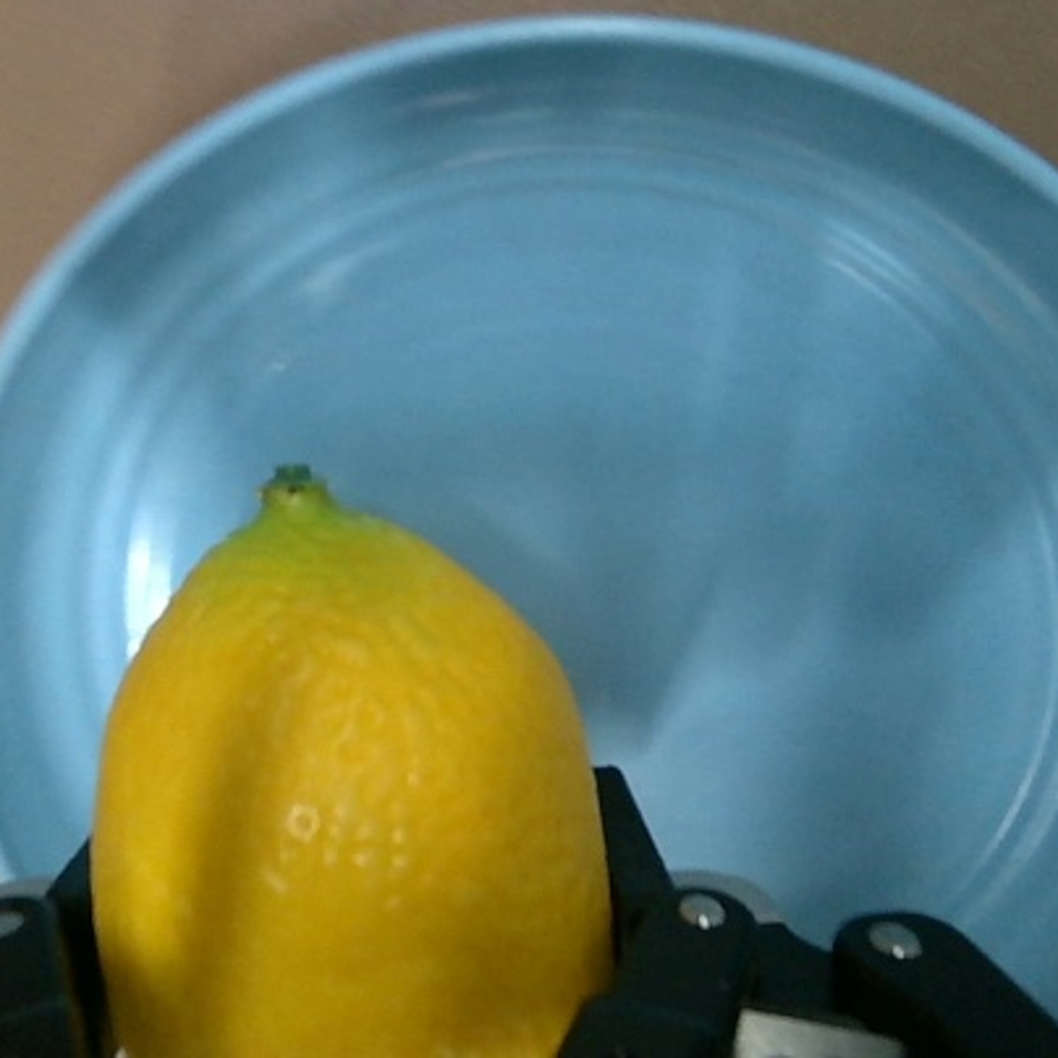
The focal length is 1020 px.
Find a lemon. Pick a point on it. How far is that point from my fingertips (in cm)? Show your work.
Where the fingertips would meet: pixel (382, 802), depth ≈ 16.4 cm
Lemon: pixel (352, 849), depth ≈ 9.7 cm
Forward = object depth − fingertip depth = 9.7 − 16.4 = -6.7 cm
Right of the fingertips ≈ 0.2 cm
Down from the fingertips ≈ -2.0 cm
Total distance = √(forward² + right² + down²) = √((-6.7)² + 0.2² + (-2.0)²) = 7.0 cm
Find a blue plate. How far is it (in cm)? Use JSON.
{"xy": [870, 480], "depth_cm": 15.0}
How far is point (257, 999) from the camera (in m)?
0.10
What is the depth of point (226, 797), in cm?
10.1
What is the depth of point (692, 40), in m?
0.12
